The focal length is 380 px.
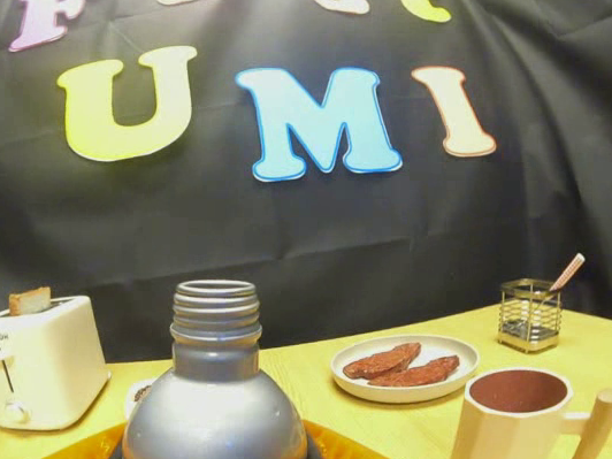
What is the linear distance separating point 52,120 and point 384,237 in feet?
2.480

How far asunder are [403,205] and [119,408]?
682mm

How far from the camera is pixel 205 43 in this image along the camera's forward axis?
2.500 ft

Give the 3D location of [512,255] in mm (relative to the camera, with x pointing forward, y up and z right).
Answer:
(868, -55, 538)

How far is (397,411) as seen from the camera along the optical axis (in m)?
0.350

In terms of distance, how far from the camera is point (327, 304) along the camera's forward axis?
0.714 metres

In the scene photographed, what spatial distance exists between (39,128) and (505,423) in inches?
35.45

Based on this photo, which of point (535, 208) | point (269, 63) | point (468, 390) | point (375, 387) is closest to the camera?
point (468, 390)

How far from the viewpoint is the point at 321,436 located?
4.73 inches

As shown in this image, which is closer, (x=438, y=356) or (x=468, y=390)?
(x=468, y=390)

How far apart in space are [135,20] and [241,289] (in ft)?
3.198

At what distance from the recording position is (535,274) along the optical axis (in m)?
0.888

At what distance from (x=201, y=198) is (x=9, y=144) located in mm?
460

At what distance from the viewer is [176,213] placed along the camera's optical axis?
0.670 m

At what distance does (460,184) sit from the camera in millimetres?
852

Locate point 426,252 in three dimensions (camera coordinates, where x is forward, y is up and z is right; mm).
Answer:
(793, -49, 263)

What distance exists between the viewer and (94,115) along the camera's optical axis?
66.6 centimetres

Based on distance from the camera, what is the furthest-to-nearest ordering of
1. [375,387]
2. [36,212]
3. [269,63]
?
[269,63] > [36,212] > [375,387]

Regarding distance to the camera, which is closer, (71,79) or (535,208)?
(71,79)

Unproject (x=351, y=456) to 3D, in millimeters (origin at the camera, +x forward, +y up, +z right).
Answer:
(105, -85, 20)

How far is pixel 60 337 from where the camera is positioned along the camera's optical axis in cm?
34.2

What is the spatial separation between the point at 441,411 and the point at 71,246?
2.227 ft

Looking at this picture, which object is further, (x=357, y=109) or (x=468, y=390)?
(x=357, y=109)
